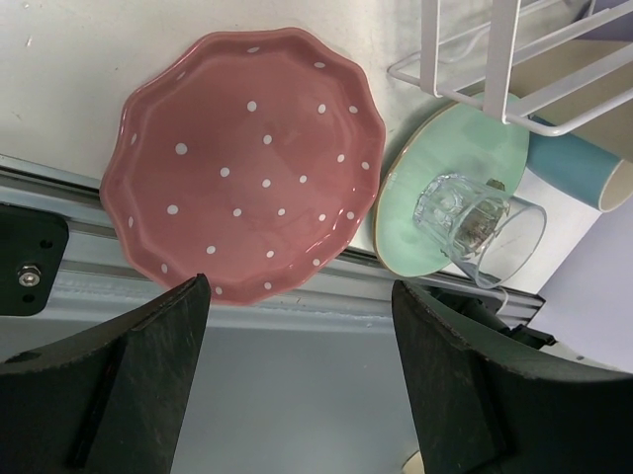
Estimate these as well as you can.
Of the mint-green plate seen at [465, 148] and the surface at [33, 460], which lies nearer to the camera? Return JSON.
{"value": "surface at [33, 460]"}
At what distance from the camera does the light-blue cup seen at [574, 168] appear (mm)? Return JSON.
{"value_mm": 364}
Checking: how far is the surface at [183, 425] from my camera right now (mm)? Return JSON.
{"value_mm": 389}
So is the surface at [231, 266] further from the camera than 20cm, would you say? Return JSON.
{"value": true}
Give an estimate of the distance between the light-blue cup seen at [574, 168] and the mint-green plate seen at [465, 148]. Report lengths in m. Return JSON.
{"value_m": 0.105}
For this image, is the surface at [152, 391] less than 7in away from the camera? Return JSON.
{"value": true}
